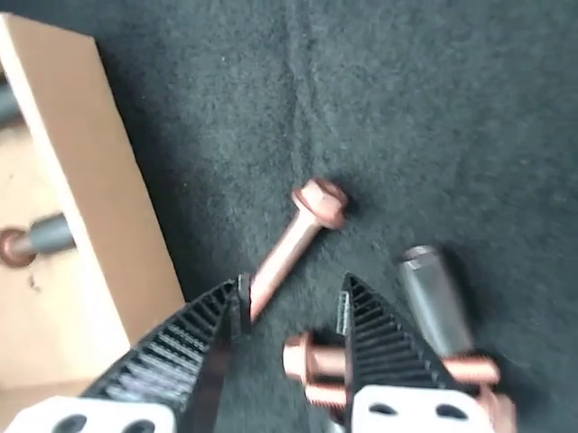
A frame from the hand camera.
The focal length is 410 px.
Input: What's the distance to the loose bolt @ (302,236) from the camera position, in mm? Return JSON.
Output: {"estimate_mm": 150}
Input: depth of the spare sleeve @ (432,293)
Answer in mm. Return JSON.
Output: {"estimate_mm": 140}
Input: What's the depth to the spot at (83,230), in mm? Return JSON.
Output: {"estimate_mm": 145}
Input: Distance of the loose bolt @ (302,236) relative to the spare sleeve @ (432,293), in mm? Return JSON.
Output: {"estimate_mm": 48}
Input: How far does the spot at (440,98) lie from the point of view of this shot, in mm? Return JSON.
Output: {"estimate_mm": 134}
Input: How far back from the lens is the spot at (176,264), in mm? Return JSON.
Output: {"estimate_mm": 185}
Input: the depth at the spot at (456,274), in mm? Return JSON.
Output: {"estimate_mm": 147}
